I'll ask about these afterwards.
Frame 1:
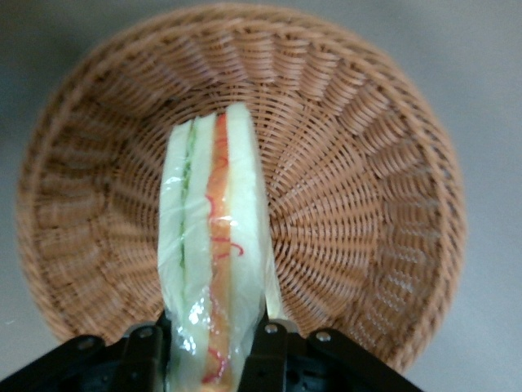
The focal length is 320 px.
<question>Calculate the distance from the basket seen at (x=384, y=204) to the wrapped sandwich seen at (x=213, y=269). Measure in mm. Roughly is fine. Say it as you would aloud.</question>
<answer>One hundred sixty millimetres</answer>
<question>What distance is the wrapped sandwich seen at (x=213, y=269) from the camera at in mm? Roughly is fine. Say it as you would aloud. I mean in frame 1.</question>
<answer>One hundred thirty-three millimetres</answer>
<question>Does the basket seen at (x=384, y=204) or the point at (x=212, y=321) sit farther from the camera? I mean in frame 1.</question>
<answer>The basket seen at (x=384, y=204)</answer>
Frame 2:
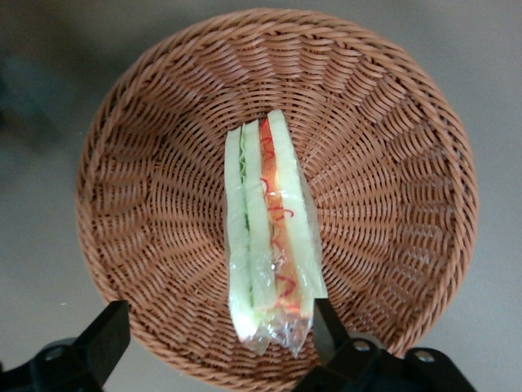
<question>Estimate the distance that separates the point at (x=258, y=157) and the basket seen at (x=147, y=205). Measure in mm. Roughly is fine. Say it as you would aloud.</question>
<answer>One hundred twenty millimetres</answer>
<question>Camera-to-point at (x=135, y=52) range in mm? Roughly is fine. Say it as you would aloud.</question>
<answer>Two hundred sixty-six millimetres</answer>
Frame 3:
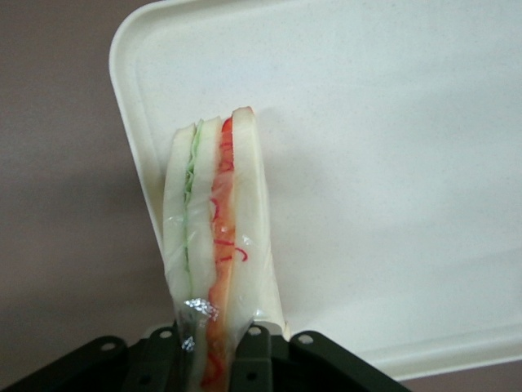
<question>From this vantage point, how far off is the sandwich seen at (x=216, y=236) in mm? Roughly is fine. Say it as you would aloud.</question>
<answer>One hundred thirty-one millimetres</answer>
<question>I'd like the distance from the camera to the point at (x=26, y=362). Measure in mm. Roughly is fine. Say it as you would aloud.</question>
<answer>Two hundred thirty-four millimetres</answer>
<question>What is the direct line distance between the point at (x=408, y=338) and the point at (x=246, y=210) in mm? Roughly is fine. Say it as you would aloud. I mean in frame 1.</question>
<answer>One hundred sixty-two millimetres</answer>
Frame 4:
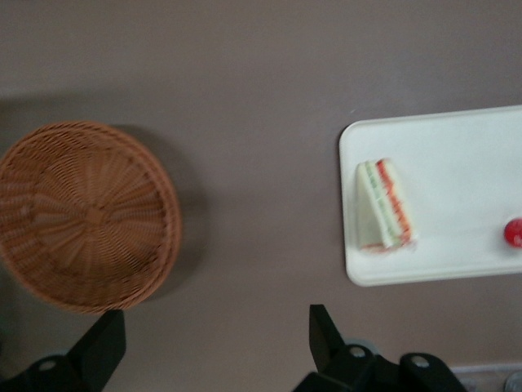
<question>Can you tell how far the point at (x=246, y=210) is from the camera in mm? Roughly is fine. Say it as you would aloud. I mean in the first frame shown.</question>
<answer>One hundred forty-one millimetres</answer>
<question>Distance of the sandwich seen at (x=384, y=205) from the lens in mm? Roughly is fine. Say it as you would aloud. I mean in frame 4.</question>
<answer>Four hundred seventy-five millimetres</answer>
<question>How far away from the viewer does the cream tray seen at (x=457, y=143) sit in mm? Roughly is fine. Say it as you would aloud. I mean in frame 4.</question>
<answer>Four hundred ninety-seven millimetres</answer>
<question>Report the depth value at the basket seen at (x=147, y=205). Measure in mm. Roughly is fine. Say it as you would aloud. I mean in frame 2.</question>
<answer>Two hundred seventy-five millimetres</answer>
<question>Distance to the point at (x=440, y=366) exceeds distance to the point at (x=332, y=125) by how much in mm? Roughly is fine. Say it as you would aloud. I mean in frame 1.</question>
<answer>Forty-nine millimetres</answer>
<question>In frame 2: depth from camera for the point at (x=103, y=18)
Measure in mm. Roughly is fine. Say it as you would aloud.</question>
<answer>Two hundred sixty-two millimetres</answer>
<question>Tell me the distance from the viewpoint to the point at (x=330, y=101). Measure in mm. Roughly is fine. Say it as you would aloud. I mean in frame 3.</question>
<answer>One hundred ninety-eight millimetres</answer>
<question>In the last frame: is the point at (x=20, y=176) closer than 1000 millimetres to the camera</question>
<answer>Yep</answer>
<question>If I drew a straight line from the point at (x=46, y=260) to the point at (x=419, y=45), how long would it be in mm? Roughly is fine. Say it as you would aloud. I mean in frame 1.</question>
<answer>Three hundred ten millimetres</answer>
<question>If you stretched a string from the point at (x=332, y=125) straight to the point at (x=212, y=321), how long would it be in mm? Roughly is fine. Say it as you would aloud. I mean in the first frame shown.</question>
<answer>One hundred sixty-four millimetres</answer>
